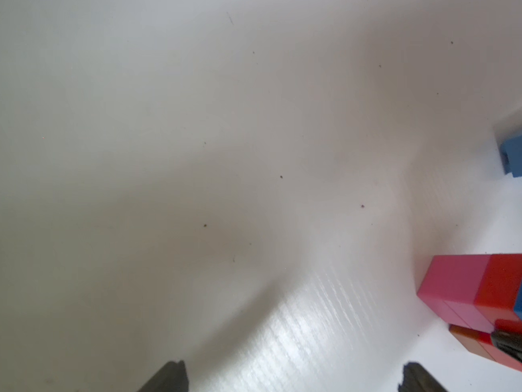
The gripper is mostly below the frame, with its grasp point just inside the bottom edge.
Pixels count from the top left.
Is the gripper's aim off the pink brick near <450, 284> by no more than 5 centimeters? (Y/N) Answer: N
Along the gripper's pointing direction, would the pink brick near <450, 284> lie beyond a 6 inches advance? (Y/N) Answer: N
